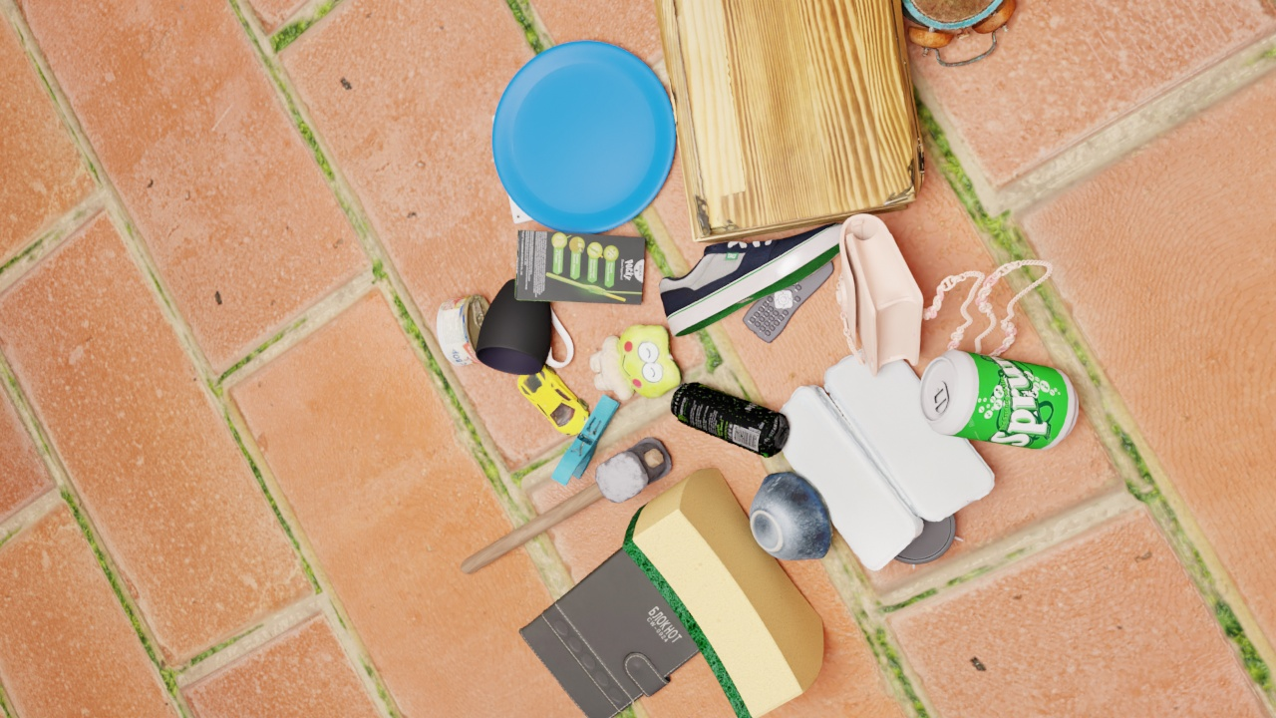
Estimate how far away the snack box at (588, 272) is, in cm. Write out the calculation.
Edges: (516, 264), (644, 272)
Real span across the view ≈ 15.1 cm
Span in pixels = √((644 - 516)² + (272 - 264)²) = 128 px
Focal length ≈ 910 px
Distance = focal length · real span / span in pixels = 910 · 15.1 / 128 = 107.4 cm
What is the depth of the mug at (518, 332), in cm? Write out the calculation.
Edges: (475, 348), (573, 348)
Real span across the view ≈ 12.0 cm
Span in pixels = 573 - 475 = 98 px
Distance = focal length · real span / span in pixels = 910 · 12.0 / 98 = 111.4 cm
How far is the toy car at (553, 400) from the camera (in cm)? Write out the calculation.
Edges: (520, 375), (578, 434)
Real span across the view ≈ 10.3 cm
Span in pixels = √((578 - 520)² + (434 - 375)²) = 83 px
Distance = focal length · real span / span in pixels = 910 · 10.3 / 83 = 112.9 cm
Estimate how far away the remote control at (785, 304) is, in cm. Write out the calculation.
Edges: (756, 335), (830, 261)
Real span across the view ≈ 12.0 cm
Span in pixels = √((830 - 756)² + (335 - 261)²) = 105 px
Distance = focal length · real span / span in pixels = 910 · 12.0 / 105 = 104.0 cm
